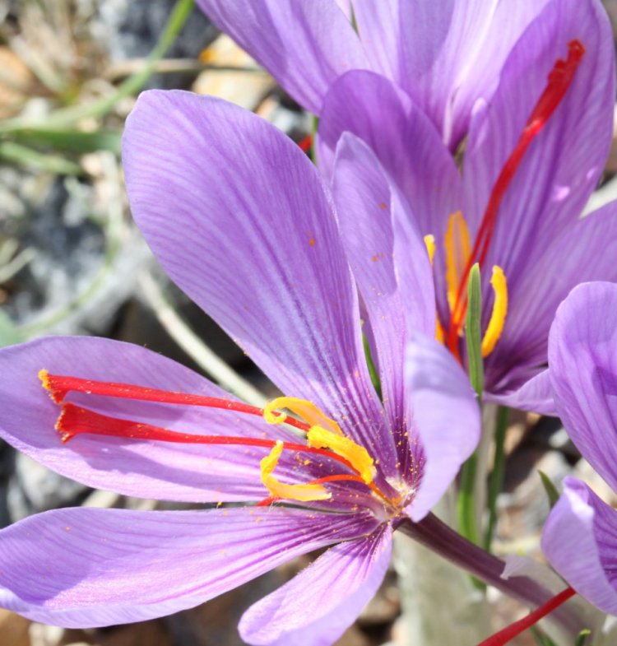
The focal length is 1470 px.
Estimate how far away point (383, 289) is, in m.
0.116
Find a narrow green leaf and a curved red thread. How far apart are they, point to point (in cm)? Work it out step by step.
Narrow green leaf: pixel (479, 386), depth ≈ 12.0 cm
Curved red thread: pixel (508, 172), depth ≈ 12.9 cm
Offset across the image ≈ 1.9 cm
Depth offset = 12.9 - 12.0 = 0.9 cm
Straight-line distance = sqrt(offset across the image^2 + depth offset^2) = sqrt(1.9^2 + 0.9^2) = 2.1 cm
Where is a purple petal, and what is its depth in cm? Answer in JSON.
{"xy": [255, 249], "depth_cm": 12.3}
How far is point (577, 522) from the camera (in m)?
0.097
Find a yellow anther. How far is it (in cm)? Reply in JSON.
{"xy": [456, 254], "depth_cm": 13.3}
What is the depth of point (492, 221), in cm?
13.1
